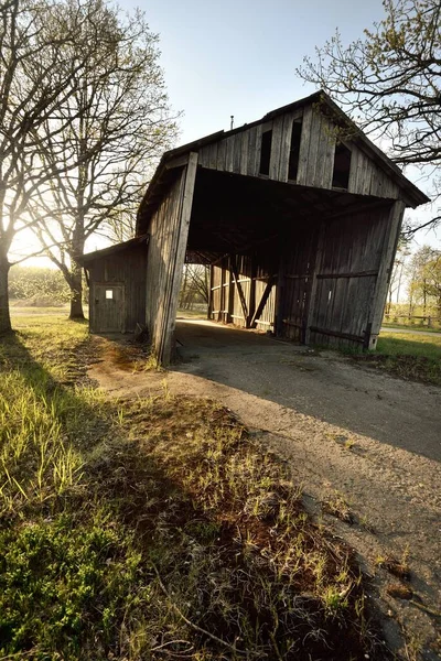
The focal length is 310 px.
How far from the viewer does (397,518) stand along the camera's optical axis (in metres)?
2.54

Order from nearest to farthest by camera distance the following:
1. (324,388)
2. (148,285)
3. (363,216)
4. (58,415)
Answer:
(58,415) → (324,388) → (363,216) → (148,285)

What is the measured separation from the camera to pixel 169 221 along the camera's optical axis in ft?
28.7

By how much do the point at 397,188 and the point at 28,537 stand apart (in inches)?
420

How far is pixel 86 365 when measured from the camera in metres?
7.52

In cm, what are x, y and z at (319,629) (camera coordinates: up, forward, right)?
(-160, 163, 53)

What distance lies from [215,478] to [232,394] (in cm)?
261

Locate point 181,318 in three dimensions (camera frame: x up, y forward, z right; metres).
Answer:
(0.94, 24.88, -3.19)

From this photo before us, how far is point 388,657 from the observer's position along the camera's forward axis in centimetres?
154

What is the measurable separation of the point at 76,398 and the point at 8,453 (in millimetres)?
1591

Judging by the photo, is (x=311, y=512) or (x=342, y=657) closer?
(x=342, y=657)

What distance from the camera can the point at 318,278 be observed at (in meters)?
11.1

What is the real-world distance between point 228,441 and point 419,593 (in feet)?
6.91

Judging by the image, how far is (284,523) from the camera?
2.37 metres

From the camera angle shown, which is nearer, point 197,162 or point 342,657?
point 342,657

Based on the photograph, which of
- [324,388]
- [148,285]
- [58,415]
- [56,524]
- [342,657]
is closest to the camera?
[342,657]

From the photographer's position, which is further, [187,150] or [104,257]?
[104,257]

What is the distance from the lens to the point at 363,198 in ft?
30.3

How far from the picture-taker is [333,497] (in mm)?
2748

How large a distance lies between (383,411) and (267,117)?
714 centimetres

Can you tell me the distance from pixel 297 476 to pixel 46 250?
14166mm

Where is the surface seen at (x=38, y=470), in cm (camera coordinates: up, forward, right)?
(-136, 296, -177)

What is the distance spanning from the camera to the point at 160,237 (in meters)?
10.2
